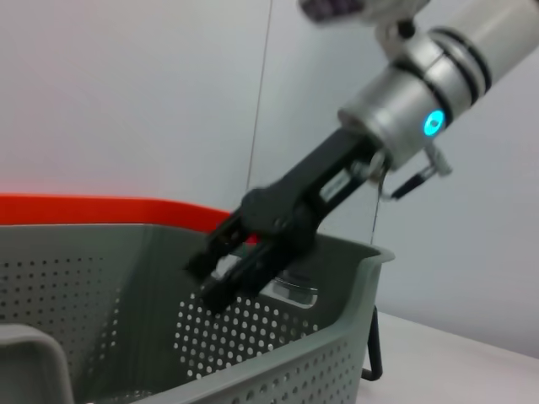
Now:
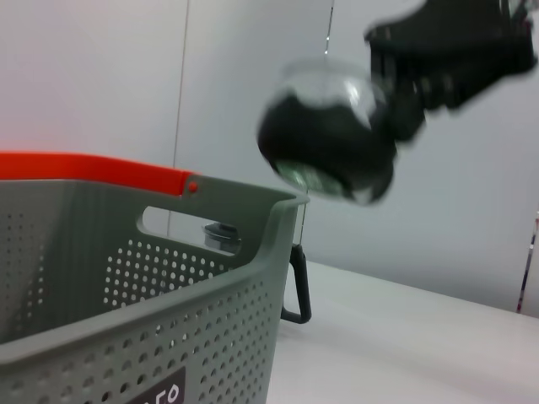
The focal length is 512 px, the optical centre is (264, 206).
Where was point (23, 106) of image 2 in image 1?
[108, 152]
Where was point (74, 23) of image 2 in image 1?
[159, 73]
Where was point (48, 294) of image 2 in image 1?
[121, 337]
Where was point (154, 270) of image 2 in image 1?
[226, 318]
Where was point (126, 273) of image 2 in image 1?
[198, 319]
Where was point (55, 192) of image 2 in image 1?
[133, 236]
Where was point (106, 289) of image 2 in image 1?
[177, 334]
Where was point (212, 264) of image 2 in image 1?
[285, 316]
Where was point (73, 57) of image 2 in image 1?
[157, 106]
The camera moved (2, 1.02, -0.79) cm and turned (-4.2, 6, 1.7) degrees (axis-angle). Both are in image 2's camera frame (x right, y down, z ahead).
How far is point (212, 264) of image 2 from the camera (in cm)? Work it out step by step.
Same point in image 1: (285, 316)
Lens distortion: small
Without the rotation = (285, 316) rotated by (4.2, -6, -1.7) degrees = (234, 277)
Parallax in x = 234 - 212 = 22 px
Pixels from centre = 234 - 264 = -30 px
Depth = (focal length · move right - pixels from centre · move ahead) / parallax = (512 · 2 - (-30) · (-0.79)) / 22 = (1024 - 23.7) / 22 = 1000.3 / 22 = 45.5 cm
